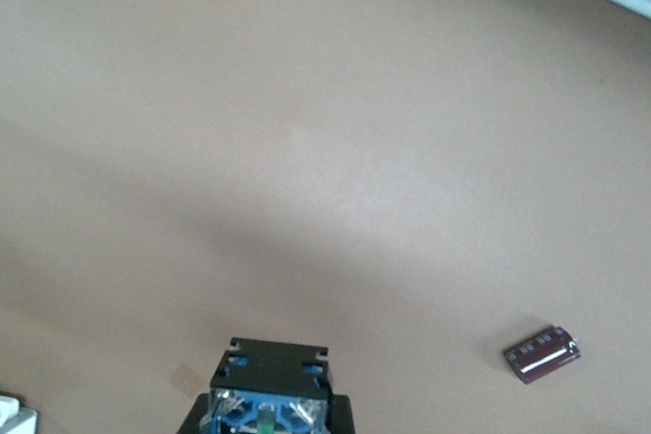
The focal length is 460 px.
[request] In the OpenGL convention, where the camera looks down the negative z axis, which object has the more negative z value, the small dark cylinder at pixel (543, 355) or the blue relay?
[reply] The small dark cylinder
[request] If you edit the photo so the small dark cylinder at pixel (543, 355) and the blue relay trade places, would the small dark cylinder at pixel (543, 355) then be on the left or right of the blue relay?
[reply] Left
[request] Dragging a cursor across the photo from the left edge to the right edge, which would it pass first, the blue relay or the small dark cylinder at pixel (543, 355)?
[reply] The blue relay
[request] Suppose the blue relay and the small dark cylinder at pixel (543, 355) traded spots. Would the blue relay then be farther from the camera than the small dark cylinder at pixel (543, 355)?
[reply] Yes
